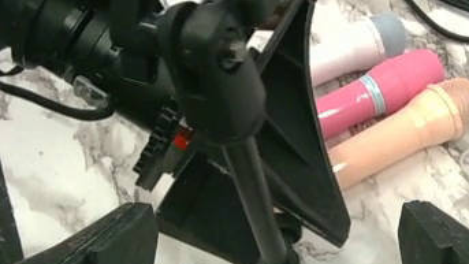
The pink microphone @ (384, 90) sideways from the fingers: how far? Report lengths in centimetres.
About 7.9 cm right.
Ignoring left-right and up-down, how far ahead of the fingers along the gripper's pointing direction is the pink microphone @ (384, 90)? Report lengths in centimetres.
It's 24.1 cm.
